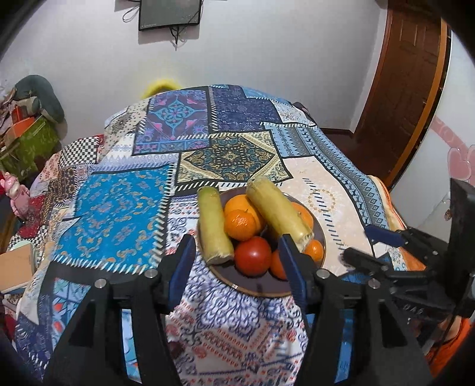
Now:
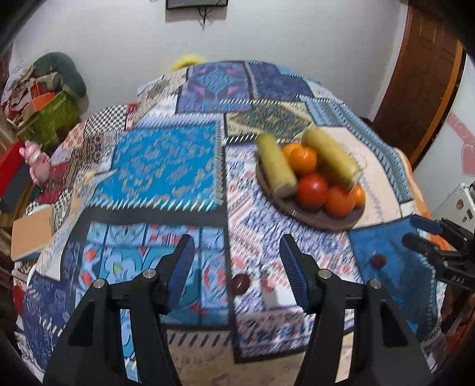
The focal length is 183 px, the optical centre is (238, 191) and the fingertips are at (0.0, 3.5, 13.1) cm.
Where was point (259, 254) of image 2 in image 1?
[193, 323]
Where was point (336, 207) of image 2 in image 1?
[281, 272]
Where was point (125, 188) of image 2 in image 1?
[80, 246]
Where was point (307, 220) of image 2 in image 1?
[243, 291]
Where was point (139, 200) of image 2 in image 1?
[90, 260]
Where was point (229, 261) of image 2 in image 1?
[164, 327]
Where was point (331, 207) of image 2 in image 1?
[276, 271]
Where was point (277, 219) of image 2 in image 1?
[213, 287]
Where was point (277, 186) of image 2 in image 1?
[209, 257]
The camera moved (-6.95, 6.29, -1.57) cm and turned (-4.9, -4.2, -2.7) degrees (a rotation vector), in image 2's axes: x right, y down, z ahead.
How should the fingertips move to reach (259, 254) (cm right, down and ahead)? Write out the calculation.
Match in image 1: (193, 323)
Lens distortion: too large to triangulate
Depth ~ 19.6 cm
Right of the camera ~ 2.4 cm
Down from the camera ~ 7.0 cm
Offset = (right, down, depth) - fingertips = (2.4, 7.0, 19.6) - (0.0, 3.5, 13.1) = (2.4, 3.5, 6.5) cm
Between the fingers? no
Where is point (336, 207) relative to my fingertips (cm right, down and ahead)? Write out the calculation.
Match in image 1: (281, 272)
Lens distortion: too large to triangulate
Depth ~ 22.1 cm
Right of the camera ~ 13.3 cm
Down from the camera ~ 2.1 cm
Offset = (right, down, depth) - fingertips = (13.3, 2.1, 22.1) - (0.0, 3.5, 13.1) = (13.3, -1.4, 9.0) cm
Between the fingers? no
